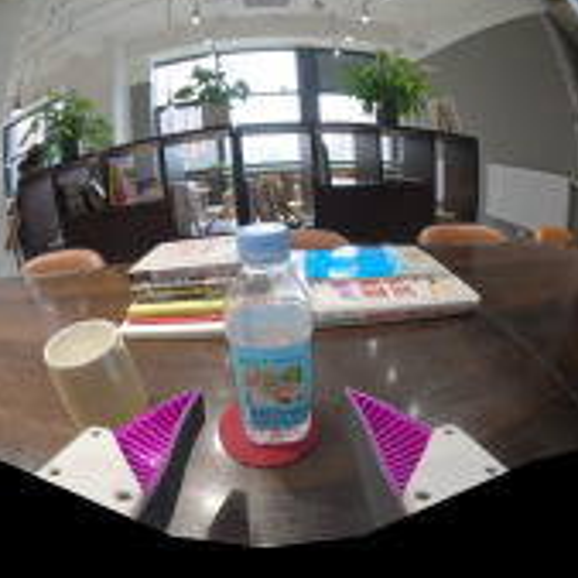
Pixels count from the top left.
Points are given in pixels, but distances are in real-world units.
How much is the distance from the point at column 453, row 333 to the point at column 90, row 203?
Around 73.4 inches.
what is distance of the point at column 429, row 56 to the camera
Around 142.2 inches.
Work out how far the point at column 429, row 289 is from the point at column 148, row 377.
Around 16.3 inches.
Between the point at column 70, row 73 and the point at column 453, row 333, what's closest to the camera?
The point at column 453, row 333.
Kindly provide the distance between the point at column 258, row 470 and the point at column 70, row 73.
Around 288.8 inches.
what depth is the point at column 258, row 470 at
Around 8.1 inches.
Estimate the camera's range to the point at column 429, row 289.
Around 17.0 inches.
What distance separates the point at column 90, row 203 from the camera?
Around 57.0 inches.
